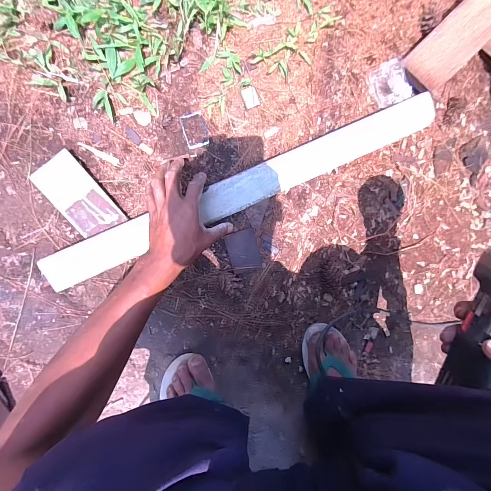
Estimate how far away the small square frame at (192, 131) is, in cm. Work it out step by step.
Opposite edges: (189, 113), (200, 148)
Physical span: about 6.6 cm
Span in the image = sqrt((200 - 189)^2 + (148 - 113)^2) = 37 px
Focal length: about 270 px
Distance from the camera = focal length * physical span / span in the image = 270 * 6.6 / 37 = 48.2 cm
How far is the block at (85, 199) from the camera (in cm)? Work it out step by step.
Opposite edges: (46, 162), (105, 229)
Physical span: about 15.6 cm
Span in the image = sqrt((105 - 46)^2 + (229 - 162)^2) = 89 px
Distance from the camera = focal length * physical span / span in the image = 270 * 15.6 / 89 = 47.3 cm
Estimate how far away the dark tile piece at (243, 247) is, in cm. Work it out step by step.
Opposite edges: (237, 231), (248, 270)
Physical span: about 7.8 cm
Span in the image = sqrt((248 - 237)^2 + (270 - 231)^2) = 41 px
Distance from the camera = focal length * physical span / span in the image = 270 * 7.8 / 41 = 51.4 cm
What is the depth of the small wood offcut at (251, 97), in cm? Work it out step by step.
Opposite edges: (246, 87), (253, 108)
Physical span: about 4.2 cm
Span in the image = sqrt((253 - 246)^2 + (108 - 87)^2) = 22 px
Distance from the camera = focal length * physical span / span in the image = 270 * 4.2 / 22 = 51.5 cm
